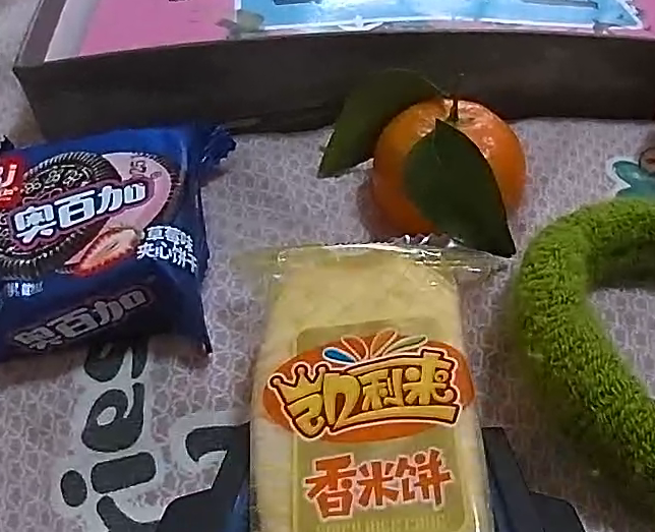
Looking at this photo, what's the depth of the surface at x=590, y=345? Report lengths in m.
0.108 m

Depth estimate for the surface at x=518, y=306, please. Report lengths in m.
0.121 m

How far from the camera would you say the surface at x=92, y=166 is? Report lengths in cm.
14.9 cm

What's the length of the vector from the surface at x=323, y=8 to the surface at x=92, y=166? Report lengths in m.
0.119 m

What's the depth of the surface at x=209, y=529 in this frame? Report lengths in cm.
8.7 cm

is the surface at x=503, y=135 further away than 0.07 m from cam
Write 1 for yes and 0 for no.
1

